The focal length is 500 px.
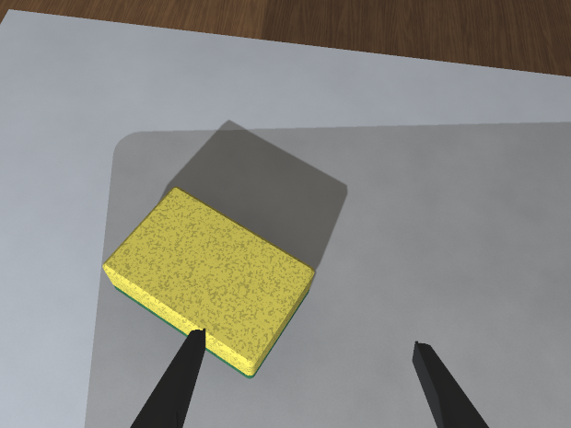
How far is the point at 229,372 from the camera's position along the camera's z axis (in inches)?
10.01

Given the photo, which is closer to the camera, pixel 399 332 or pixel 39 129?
pixel 399 332

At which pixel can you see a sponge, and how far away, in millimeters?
(211,279), 246 millimeters

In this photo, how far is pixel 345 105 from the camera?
0.347 m

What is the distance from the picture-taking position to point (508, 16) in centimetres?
134.0

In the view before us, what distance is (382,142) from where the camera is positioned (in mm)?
333

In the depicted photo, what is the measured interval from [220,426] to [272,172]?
0.490 ft

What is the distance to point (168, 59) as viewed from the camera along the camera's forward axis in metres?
0.358

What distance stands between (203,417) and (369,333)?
3.72 inches

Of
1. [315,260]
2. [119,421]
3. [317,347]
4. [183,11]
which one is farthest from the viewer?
[183,11]

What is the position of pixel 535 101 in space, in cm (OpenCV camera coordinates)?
(17.9, -8.0, 36.1)

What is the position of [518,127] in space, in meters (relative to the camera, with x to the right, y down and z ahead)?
(0.161, -0.060, 0.347)

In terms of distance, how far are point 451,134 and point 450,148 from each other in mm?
12

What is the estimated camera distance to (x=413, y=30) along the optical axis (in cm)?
128.7

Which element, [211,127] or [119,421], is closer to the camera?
[119,421]

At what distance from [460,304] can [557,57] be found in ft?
4.061

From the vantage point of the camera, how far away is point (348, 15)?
130.0 centimetres

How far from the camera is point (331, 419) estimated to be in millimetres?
247
